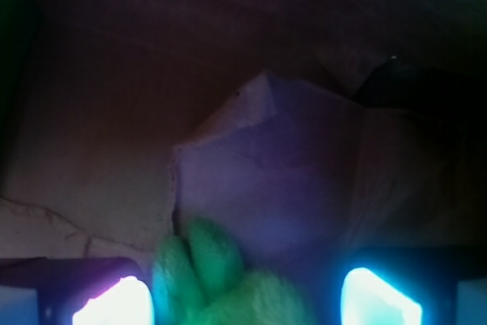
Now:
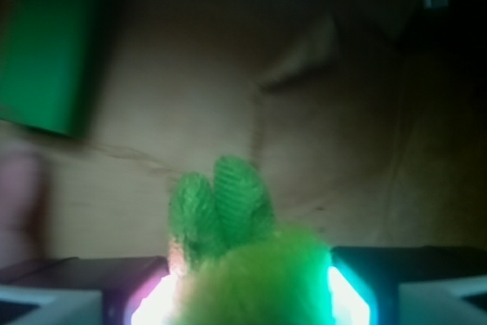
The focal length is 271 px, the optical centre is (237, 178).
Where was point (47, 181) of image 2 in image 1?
out of view
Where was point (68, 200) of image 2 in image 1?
out of view
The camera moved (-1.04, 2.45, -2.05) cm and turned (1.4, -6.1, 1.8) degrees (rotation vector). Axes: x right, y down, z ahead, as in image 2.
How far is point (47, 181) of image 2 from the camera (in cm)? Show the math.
Match in image 1: out of view, so can't triangulate
Depth by eye ≈ 8.9 cm
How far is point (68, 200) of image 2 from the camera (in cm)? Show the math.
Match in image 1: out of view, so can't triangulate
Depth by eye ≈ 9.0 cm
